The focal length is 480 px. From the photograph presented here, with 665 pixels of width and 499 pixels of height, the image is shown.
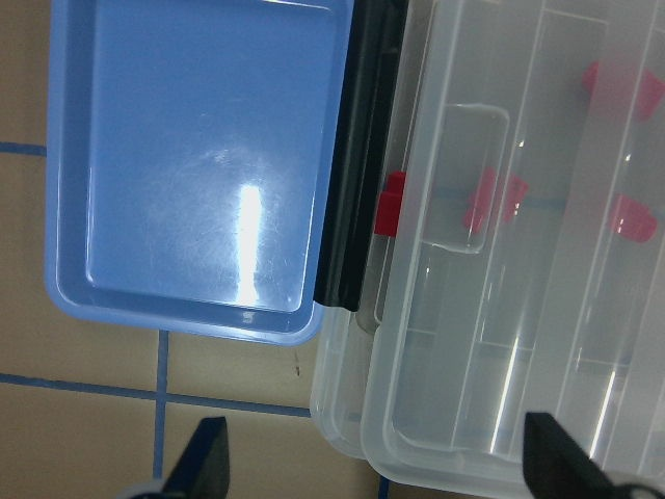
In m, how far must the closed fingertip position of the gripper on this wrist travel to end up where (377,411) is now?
0.152

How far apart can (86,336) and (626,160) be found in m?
0.544

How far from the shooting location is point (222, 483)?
140 mm

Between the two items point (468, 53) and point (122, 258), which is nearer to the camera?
point (468, 53)

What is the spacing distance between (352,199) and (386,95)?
59 millimetres

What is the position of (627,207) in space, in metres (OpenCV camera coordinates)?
(0.267, -0.040, 0.440)

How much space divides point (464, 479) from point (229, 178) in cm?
31.7

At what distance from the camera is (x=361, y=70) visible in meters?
0.261

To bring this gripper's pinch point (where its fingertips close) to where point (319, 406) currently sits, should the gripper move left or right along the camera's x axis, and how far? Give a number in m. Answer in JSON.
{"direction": "left", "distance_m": 0.023}

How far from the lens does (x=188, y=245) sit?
1.527 feet

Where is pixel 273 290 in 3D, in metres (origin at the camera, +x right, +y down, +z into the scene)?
(-0.060, 0.038, 0.470)

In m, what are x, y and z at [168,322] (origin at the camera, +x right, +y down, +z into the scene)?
(-0.157, 0.067, 0.454)

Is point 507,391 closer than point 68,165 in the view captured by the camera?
No

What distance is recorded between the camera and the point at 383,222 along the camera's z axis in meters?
0.417

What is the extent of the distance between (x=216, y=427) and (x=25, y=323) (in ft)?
1.474

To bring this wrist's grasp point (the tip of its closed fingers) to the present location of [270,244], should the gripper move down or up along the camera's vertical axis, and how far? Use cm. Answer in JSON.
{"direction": "up", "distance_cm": 6.4}

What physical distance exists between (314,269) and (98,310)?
0.206 m

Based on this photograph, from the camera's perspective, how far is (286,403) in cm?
49.3

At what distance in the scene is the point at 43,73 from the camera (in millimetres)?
443

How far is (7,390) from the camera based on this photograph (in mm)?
501

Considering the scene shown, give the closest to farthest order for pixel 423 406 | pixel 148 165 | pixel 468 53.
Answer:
pixel 468 53 → pixel 148 165 → pixel 423 406

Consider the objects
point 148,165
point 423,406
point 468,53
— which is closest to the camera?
point 468,53

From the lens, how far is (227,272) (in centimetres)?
46.9

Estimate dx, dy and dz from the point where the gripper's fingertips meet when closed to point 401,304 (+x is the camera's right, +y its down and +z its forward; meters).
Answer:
(0.028, -0.025, 0.133)

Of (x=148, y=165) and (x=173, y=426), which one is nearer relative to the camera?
(x=148, y=165)

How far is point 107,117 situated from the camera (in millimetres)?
446

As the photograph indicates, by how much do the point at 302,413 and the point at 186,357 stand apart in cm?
13.1
